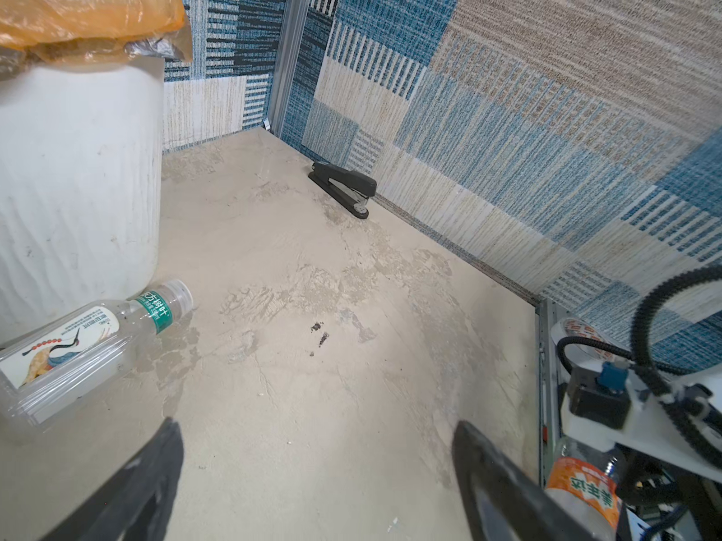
camera to the white ribbed bin at column 19, row 188 distance pls
About 15.2 centimeters.
By how much does the camera's distance to the black stapler at column 344, row 188 exceed its distance to point column 537, row 512?
The gap is 53.4 centimeters.
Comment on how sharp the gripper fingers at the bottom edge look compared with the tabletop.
The gripper fingers look blurry, while the tabletop is in fairly clear focus.
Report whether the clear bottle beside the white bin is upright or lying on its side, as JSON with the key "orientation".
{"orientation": "lying on its side"}
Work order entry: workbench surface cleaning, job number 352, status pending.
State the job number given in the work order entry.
Job number 352
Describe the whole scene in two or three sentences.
A scuffed, pale tabletop holds a white bin with an orange plastic liner, a clear labelled bottle and a black stapler. Patterned blue, beige and white panels stand behind it. Dark gripper fingers show at the bottom, and cables, white equipment and an orange-labelled bottle are at the right.
